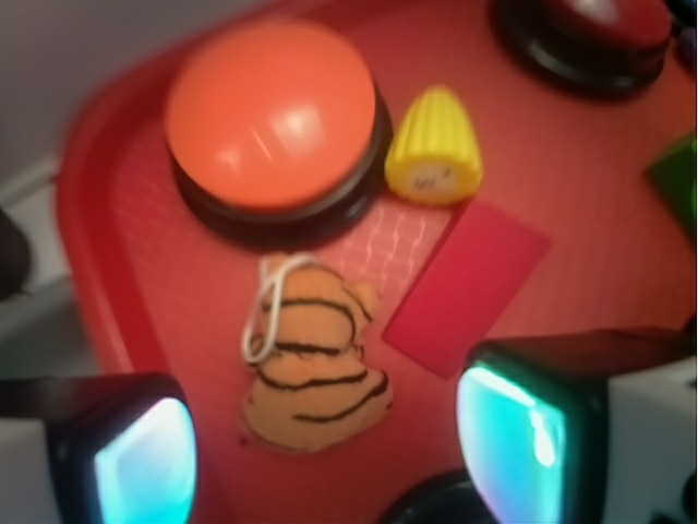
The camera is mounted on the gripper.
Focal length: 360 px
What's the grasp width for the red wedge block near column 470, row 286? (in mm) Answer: roughly 31mm
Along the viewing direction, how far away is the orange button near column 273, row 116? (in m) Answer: About 0.11m from the camera.
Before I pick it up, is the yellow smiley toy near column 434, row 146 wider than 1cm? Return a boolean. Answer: true
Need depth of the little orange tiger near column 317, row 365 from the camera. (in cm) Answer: Maybe 11cm.
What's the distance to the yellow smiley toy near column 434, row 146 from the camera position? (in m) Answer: Roughly 0.11m.
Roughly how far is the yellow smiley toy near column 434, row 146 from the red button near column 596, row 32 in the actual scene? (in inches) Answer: Looks like 3in.
